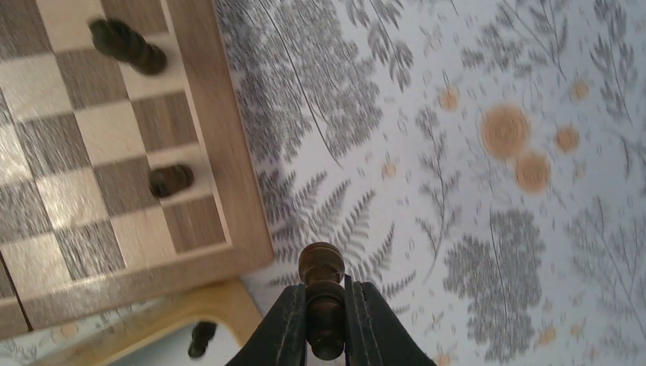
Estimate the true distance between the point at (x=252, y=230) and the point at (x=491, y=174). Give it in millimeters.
180 mm

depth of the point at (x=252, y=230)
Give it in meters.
0.200 m

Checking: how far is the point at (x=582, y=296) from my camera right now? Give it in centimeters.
27.4 cm

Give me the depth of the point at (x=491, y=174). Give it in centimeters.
24.6 cm

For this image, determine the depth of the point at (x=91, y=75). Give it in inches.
6.9 in

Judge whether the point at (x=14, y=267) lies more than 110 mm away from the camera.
Yes

